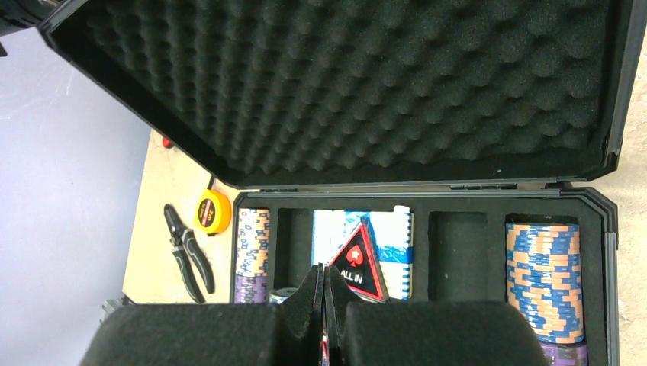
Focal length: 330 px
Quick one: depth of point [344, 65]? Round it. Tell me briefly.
Measured from the camera, point [344, 65] is 22 centimeters away.
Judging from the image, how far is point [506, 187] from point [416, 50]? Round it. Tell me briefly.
The Euclidean distance from point [506, 187] to point [416, 50] measures 11 centimeters.
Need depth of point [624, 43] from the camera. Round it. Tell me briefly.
Looking through the camera, point [624, 43] is about 15 centimeters away.
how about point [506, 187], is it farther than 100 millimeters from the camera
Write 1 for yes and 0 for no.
1
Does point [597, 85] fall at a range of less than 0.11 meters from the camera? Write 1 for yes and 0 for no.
0
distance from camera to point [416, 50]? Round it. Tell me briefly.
From where the picture was taken, point [416, 50] is about 19 centimeters away.
